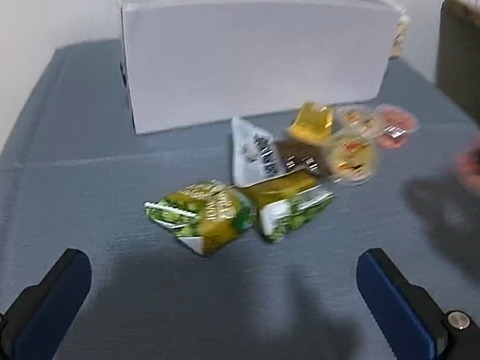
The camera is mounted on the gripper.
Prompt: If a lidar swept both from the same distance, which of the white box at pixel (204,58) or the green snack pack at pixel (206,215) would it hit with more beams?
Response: the white box

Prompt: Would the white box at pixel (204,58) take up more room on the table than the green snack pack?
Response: yes

